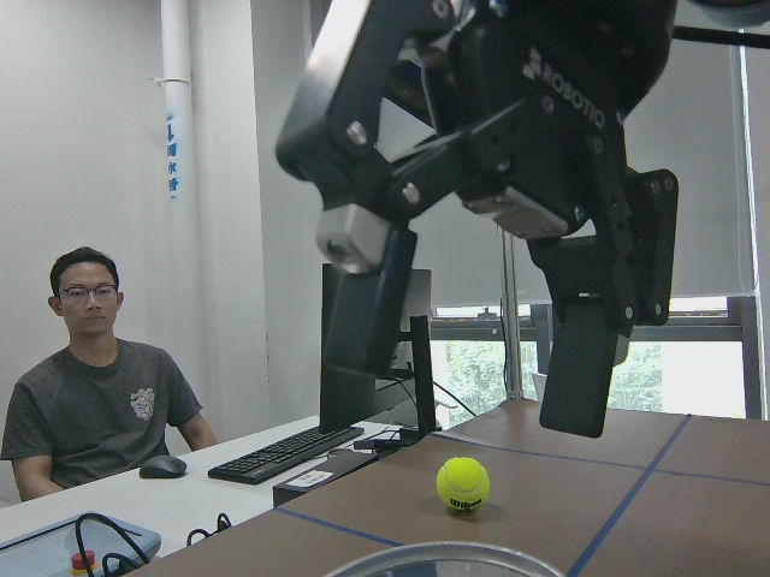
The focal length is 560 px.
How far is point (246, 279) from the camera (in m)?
2.365
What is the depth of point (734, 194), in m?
2.120
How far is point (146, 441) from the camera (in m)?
1.615
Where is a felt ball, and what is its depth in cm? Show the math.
Pixel: (461, 480)
Opposite edges: (436, 483), (489, 483)
Size in pixels = 489 - 436 = 53 px
True size ~ 6.8 cm
Depth = focal length * true size / size in pixels = 560 * 6.8 / 53 = 71.8 cm
